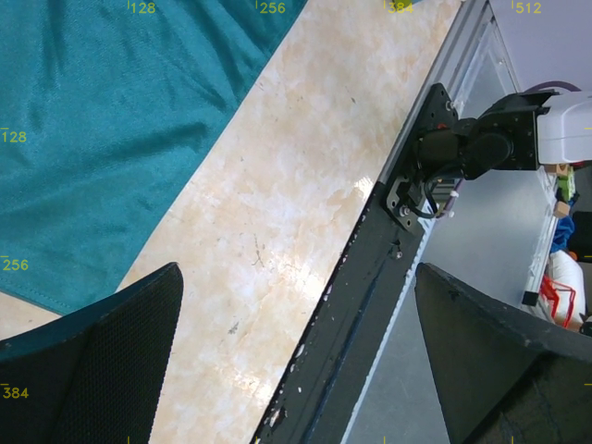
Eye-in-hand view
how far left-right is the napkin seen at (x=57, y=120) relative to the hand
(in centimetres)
14.8 cm to the left
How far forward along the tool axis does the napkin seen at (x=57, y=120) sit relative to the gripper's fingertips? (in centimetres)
12.2 cm
